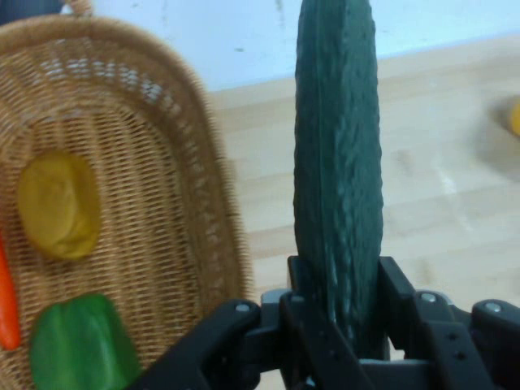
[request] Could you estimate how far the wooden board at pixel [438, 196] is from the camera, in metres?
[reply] 0.426m.
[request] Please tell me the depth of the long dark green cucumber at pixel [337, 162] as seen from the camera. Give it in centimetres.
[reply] 15.7cm.
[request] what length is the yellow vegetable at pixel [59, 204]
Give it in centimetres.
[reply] 8.4cm.
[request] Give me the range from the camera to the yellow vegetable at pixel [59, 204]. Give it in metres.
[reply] 0.370m.
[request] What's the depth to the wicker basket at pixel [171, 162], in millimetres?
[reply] 432mm.
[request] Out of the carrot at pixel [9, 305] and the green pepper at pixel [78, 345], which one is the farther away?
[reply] The carrot.
